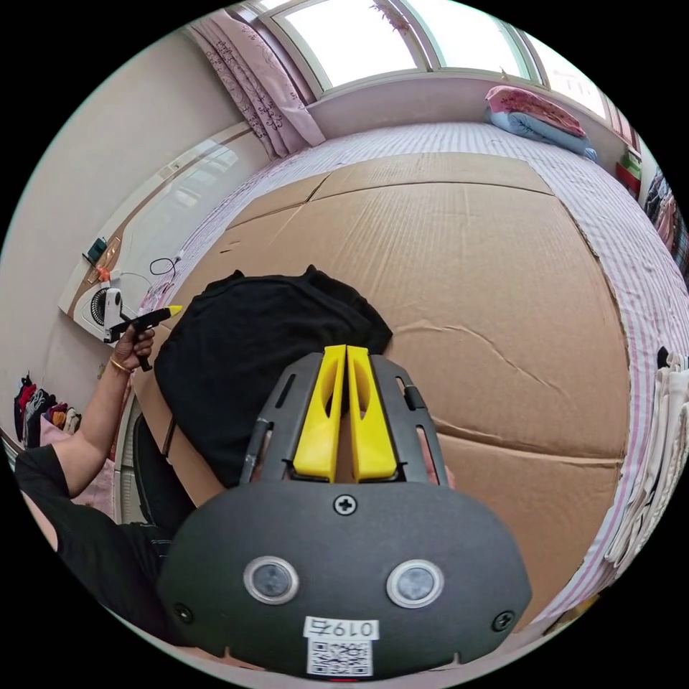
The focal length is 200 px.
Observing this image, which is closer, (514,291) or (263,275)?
(514,291)

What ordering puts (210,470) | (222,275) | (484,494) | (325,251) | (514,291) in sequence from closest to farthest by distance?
1. (484,494)
2. (514,291)
3. (210,470)
4. (325,251)
5. (222,275)

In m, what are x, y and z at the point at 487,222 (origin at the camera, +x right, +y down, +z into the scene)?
(0.306, -0.269, 0.315)

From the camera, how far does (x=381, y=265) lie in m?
0.360

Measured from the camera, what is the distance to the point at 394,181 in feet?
1.717

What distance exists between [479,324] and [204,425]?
49.1 cm

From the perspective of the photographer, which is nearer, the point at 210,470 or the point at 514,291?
the point at 514,291

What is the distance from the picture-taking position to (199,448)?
0.287 meters

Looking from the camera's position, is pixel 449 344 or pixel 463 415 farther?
pixel 449 344

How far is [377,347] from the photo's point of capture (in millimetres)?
280

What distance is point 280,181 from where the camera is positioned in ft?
3.724

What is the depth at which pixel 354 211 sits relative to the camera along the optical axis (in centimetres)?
50.2

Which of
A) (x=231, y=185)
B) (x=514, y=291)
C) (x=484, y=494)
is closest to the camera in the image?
(x=484, y=494)

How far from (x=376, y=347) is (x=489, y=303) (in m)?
0.184

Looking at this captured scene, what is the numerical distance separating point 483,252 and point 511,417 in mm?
283

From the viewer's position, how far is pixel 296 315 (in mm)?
364

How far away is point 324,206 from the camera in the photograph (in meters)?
0.595

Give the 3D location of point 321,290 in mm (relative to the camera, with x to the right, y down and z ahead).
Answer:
(-42, -112, 370)

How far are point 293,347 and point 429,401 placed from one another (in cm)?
22.2

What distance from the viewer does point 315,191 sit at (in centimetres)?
71.0

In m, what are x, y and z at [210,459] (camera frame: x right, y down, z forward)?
(-0.222, 0.183, 0.260)

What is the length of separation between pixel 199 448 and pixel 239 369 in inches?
6.76
